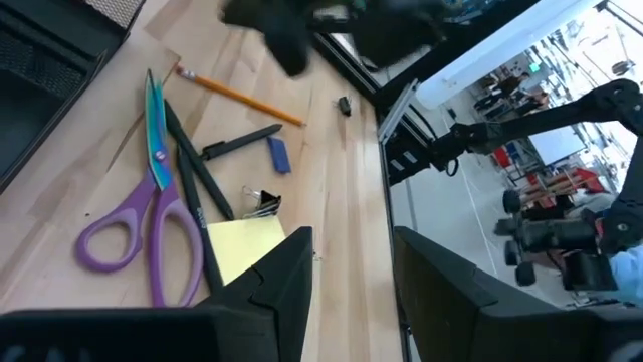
far object the scissors located at (155, 249) vs the point at (598, 27): The point at (598, 27)
the point at (37, 106) camera range: 221mm
distance camera to the point at (613, 36): 3298mm
camera range gap the point at (549, 172) over the point at (273, 285): 3452mm
estimated depth of the point at (140, 79): 298mm
camera depth of the point at (126, 143): 260mm
